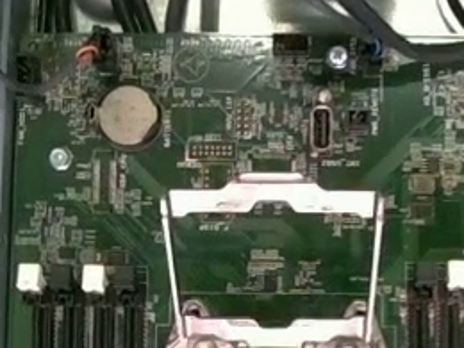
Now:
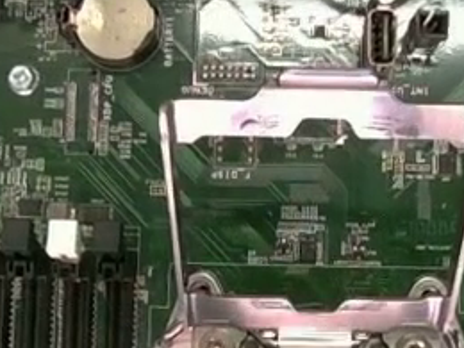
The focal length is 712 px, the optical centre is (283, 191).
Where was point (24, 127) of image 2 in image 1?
[62, 193]
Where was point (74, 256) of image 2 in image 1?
[101, 290]
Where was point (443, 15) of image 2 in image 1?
[366, 110]
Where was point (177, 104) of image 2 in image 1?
[172, 193]
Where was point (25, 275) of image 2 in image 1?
[66, 304]
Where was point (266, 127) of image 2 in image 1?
[233, 206]
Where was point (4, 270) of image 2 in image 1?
[50, 300]
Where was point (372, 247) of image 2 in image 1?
[318, 279]
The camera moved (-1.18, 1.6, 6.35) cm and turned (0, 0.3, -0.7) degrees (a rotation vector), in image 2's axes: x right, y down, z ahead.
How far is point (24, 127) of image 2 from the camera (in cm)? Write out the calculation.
Same point in image 1: (62, 193)
Lens distortion: small
Without the rotation = (62, 193) rotated by (0, -0.3, 0.7) degrees = (58, 190)
Parallax in y = 190 - 127 = 63 px
Pixels from centre = 190 - 191 = -1 px
Depth = (focal length · move down - pixels from centre · move ahead) / parallax = (712 · 1.6 - (-1) · 6.35) / 63 = (1139.2 - (-6.35)) / 63 = 1145.55 / 63 = 18.2 cm
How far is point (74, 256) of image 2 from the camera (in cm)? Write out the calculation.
Same point in image 1: (101, 290)
Lens distortion: small
Without the rotation = (101, 290) rotated by (0, -0.3, 0.7) degrees = (96, 288)
Parallax in y = 288 - 256 = 32 px
Pixels from centre = 288 - 191 = 97 px
Depth = (focal length · move down - pixels from centre · move ahead) / parallax = (712 · 1.6 - 97 · 6.35) / 32 = (1139.2 - 615.95) / 32 = 523.25 / 32 = 16.4 cm
